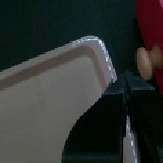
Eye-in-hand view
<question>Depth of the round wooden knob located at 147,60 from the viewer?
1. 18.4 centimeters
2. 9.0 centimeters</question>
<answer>1</answer>
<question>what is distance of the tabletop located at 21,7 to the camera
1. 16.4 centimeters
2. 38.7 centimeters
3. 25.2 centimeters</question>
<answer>3</answer>
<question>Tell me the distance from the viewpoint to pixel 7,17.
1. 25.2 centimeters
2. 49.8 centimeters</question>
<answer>1</answer>
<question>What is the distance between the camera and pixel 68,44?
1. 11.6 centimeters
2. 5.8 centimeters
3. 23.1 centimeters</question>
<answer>3</answer>
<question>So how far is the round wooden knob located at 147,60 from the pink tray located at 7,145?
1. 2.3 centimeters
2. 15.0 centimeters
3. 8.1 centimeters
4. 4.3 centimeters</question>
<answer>2</answer>
